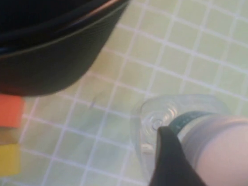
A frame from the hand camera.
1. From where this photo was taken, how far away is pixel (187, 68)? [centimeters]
34.4 centimeters.
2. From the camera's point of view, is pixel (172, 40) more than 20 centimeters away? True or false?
True.
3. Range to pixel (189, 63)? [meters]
0.346 meters.
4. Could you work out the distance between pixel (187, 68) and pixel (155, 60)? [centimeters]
4.2 centimeters.
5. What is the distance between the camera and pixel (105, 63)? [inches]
13.0 inches.
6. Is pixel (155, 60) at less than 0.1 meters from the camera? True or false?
False.
